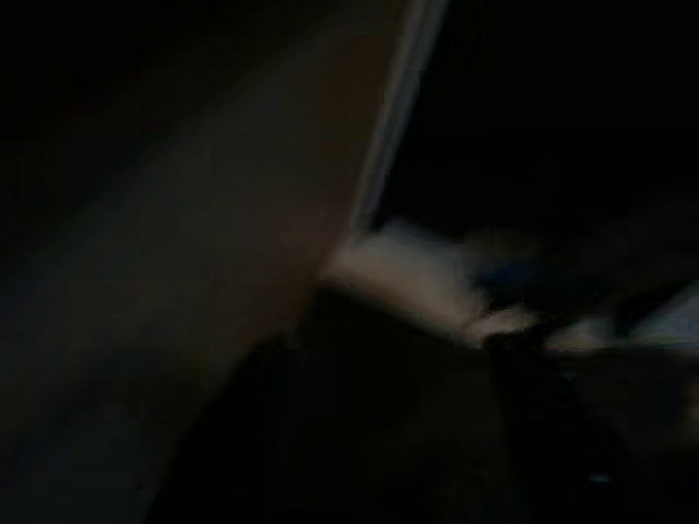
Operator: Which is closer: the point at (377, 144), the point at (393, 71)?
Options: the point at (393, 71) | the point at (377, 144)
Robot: the point at (393, 71)
